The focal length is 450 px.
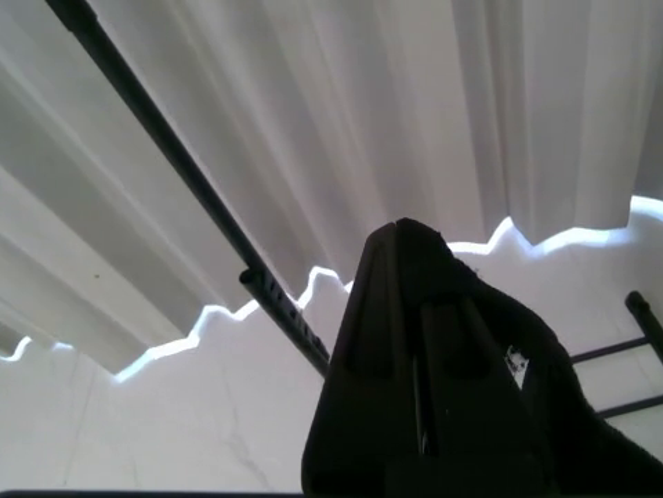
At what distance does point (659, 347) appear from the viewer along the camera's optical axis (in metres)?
1.032

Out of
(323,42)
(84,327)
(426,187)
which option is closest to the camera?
(323,42)

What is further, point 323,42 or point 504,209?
point 504,209

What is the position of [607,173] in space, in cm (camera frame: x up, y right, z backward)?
(19.6, 71.6, -111.7)

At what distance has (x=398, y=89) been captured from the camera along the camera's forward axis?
0.912 meters

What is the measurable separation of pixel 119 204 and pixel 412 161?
0.739 m

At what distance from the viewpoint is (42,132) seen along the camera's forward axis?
1006 mm

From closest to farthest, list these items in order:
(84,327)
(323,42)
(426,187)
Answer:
(323,42) < (426,187) < (84,327)

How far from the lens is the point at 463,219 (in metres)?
1.210

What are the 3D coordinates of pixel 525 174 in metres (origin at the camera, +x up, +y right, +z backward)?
(0.187, 0.491, -1.104)

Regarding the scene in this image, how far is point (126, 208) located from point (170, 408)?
1.989 feet

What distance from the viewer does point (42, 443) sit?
1422mm

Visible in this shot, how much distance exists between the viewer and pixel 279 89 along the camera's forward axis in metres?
0.892

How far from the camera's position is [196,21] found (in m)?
0.811

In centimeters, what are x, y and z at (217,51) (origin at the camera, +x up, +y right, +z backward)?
(36.2, -20.7, -84.0)

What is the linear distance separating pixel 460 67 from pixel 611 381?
32.19 inches

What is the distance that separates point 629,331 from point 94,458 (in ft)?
4.989

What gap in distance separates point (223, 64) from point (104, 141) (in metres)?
0.359

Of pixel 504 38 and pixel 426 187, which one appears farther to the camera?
pixel 426 187

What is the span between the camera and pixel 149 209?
116.5 cm

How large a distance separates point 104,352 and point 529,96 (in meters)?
1.434

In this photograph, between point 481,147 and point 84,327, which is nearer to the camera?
point 481,147

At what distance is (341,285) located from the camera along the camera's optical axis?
138.7 centimetres
